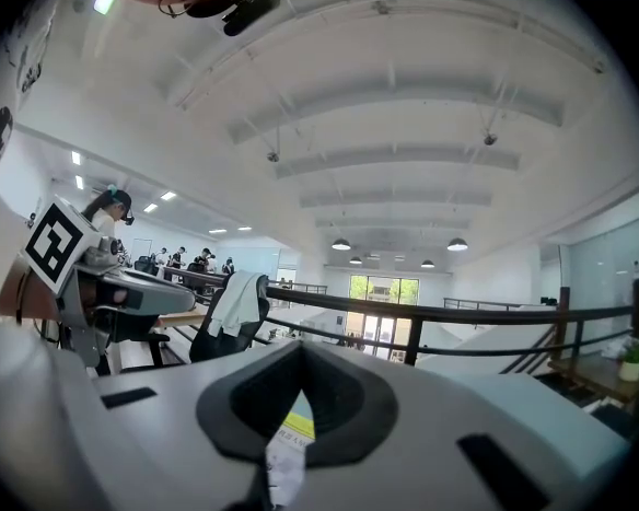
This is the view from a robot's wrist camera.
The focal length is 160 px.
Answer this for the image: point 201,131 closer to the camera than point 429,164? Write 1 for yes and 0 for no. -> 1
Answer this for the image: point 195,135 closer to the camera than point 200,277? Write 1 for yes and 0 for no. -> 0
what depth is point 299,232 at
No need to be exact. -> 5.1 meters.
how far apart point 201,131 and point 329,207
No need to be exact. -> 3.7 meters.
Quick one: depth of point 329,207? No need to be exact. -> 5.0 meters.
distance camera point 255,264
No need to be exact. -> 5.4 meters.
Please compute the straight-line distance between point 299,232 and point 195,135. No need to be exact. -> 3.7 meters.
